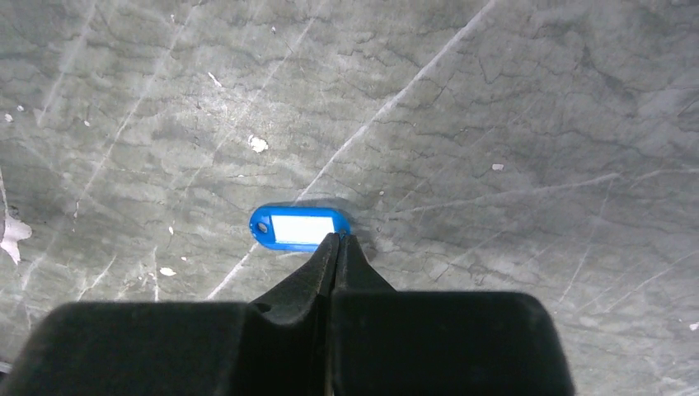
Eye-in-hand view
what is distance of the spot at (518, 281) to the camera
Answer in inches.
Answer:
6.7 in
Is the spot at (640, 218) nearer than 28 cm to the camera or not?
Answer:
Yes
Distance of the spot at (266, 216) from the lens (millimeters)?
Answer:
163 mm
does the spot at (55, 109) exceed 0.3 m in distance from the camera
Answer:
No
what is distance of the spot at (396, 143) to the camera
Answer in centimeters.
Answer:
14.3 cm
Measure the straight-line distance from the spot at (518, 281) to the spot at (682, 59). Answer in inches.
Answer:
4.2 in
